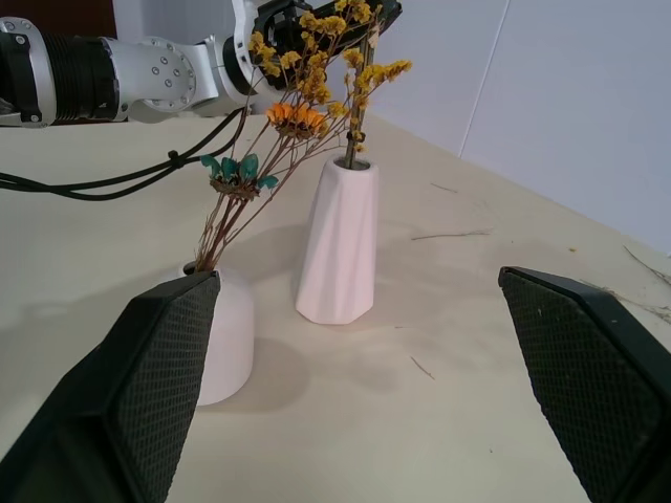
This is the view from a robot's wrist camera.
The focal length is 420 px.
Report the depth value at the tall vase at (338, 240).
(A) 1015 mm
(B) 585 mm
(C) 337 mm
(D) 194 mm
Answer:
C
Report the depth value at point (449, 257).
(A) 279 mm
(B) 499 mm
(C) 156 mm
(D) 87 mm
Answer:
B
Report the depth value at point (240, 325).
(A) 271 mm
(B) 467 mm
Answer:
A
